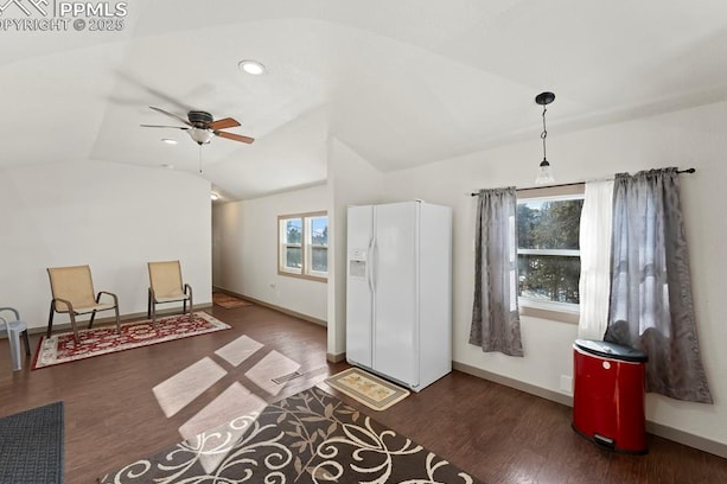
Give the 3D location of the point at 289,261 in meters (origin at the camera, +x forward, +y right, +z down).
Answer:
(5.92, -1.45, 0.38)

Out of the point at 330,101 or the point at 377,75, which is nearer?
the point at 377,75

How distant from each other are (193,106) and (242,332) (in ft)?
10.4

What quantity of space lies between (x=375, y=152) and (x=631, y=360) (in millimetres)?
2878

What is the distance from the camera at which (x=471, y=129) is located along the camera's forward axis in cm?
278

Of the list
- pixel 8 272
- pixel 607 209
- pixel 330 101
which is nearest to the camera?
pixel 607 209

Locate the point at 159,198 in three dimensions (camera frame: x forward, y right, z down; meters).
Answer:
(5.54, -3.79, -0.80)

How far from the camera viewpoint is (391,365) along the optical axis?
3025 millimetres

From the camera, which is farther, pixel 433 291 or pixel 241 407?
pixel 433 291

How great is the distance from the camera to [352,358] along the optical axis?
11.2ft

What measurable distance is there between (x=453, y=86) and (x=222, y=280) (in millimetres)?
7398

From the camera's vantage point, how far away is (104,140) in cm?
393

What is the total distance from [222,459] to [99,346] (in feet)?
10.4

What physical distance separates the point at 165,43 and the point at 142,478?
274cm

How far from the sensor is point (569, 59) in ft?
6.22

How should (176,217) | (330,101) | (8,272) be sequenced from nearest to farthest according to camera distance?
(330,101), (8,272), (176,217)

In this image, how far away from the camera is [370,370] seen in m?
3.25

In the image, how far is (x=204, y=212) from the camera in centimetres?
611

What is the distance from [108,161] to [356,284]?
4.86m

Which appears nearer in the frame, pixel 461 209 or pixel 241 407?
pixel 241 407

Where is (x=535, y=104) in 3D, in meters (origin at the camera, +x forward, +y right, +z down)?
(2.35, 1.31, -1.05)

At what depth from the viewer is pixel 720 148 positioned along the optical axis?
2.03 metres

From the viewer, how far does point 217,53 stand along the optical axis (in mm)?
2133
